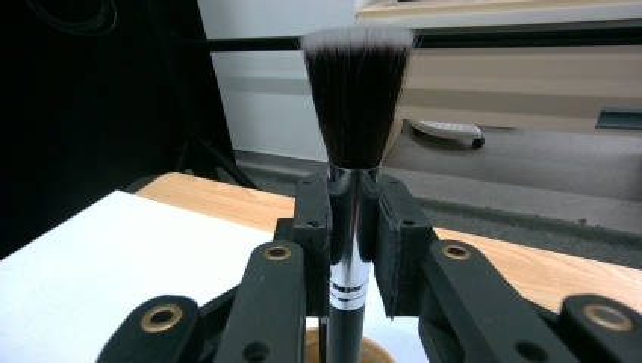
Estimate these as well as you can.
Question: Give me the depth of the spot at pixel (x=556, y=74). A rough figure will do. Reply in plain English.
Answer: About 104cm.

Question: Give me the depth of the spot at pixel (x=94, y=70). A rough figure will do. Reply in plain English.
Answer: About 120cm.

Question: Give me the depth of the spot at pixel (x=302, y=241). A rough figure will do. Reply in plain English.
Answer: About 8cm.

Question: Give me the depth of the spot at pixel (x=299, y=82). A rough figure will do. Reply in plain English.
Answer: About 144cm.

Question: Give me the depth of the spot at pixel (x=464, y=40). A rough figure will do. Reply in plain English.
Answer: About 84cm.

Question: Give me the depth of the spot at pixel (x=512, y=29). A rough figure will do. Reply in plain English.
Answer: About 81cm.

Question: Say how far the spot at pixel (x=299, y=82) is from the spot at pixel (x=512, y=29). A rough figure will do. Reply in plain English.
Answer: About 85cm.

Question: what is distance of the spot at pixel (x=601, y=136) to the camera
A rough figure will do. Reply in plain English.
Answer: The camera is 168cm from the spot at pixel (x=601, y=136).

